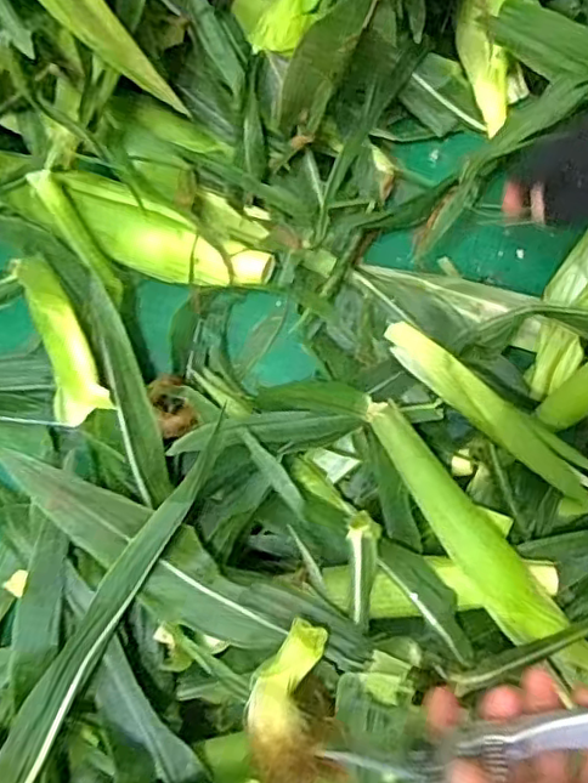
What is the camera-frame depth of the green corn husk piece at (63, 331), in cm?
52.9
